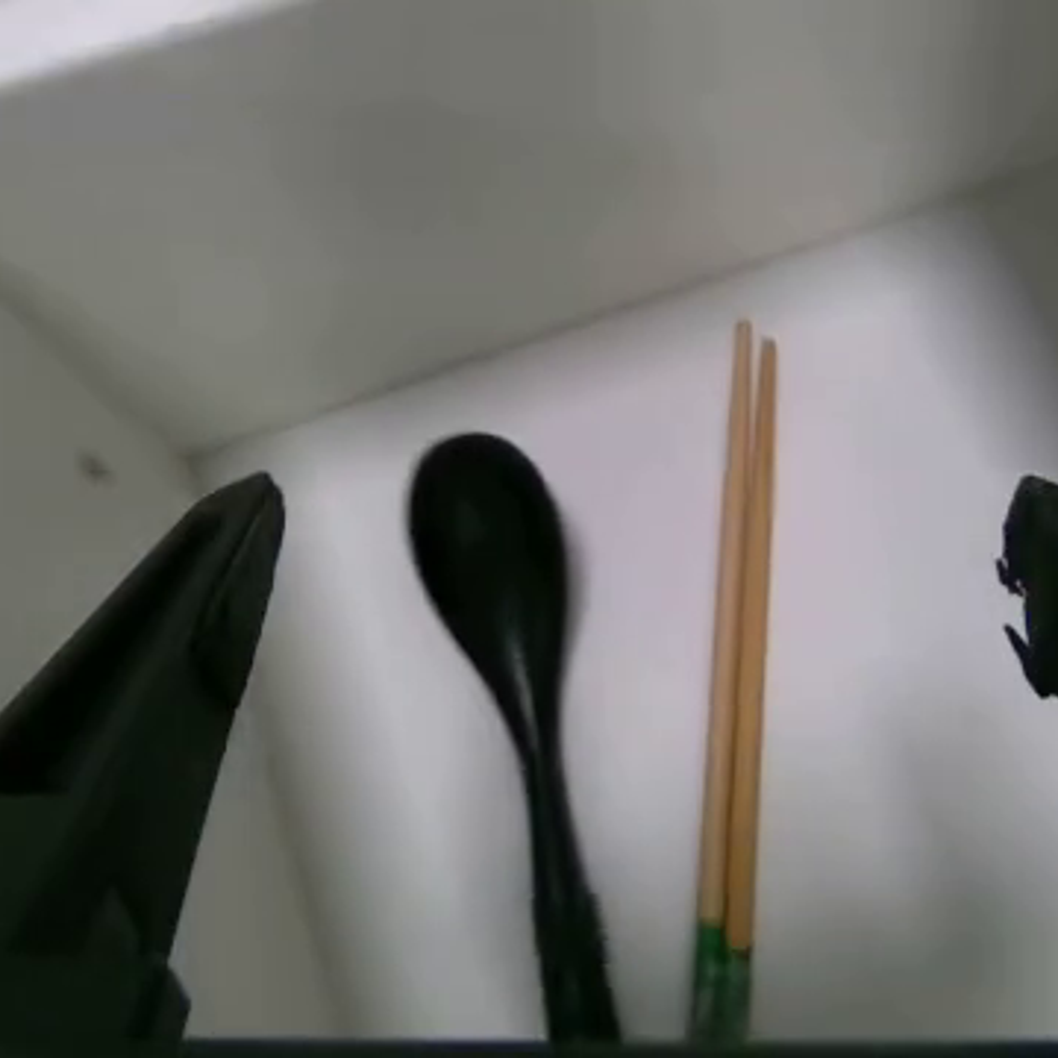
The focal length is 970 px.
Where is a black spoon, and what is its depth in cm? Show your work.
Position in the image: (501, 589)
Opposite edges: (458, 436), (607, 961)
Size in the image = √((607 − 458)² + (961 − 436)²) = 546 px
Physical size ≈ 12.7 cm
Distance from the camera = focal length × physical size ÷ size in the image = 970 × 12.7 ÷ 546 = 22.6 cm
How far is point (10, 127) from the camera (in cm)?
15.5
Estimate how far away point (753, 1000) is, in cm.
21.8
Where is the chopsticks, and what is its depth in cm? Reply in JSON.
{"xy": [739, 677], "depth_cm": 23.4}
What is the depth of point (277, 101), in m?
0.167
